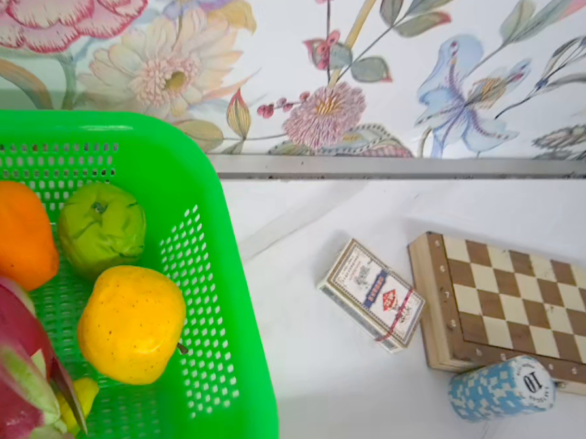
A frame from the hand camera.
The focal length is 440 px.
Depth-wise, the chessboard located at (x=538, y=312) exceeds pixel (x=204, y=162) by one hundred seventy-nine millimetres.
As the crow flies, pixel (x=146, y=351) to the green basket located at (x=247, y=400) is sixty-nine millimetres.
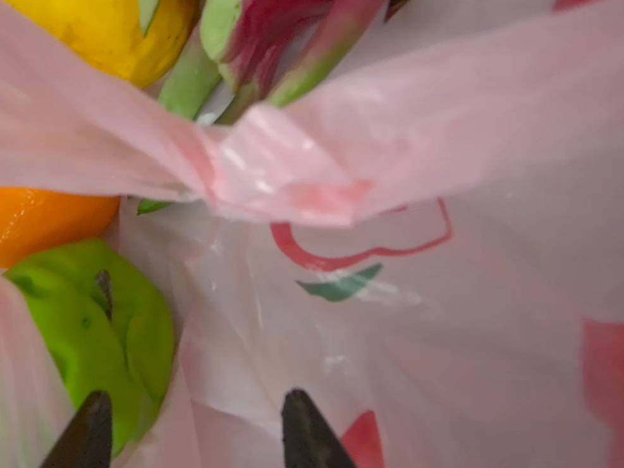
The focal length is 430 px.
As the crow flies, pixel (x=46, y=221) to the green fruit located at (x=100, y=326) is forty-five millimetres.
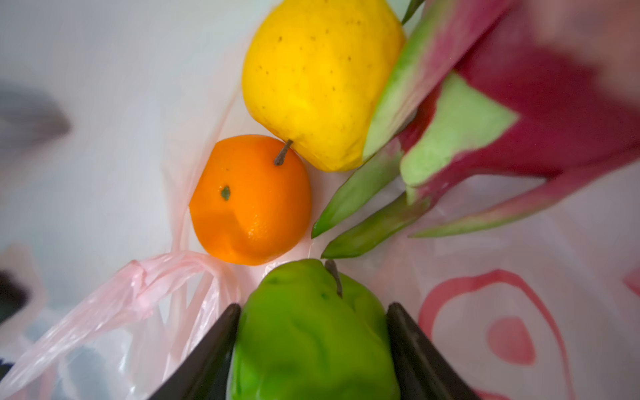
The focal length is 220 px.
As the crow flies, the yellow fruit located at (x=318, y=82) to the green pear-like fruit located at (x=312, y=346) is eighty millimetres.
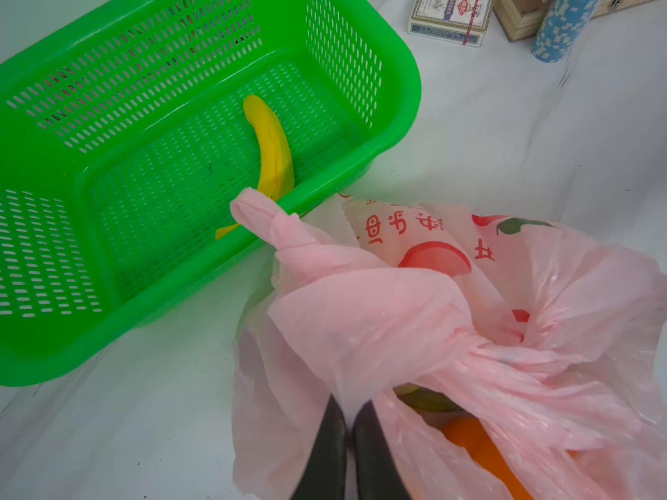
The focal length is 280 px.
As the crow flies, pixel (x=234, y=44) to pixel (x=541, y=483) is four hundred nineteen millimetres.
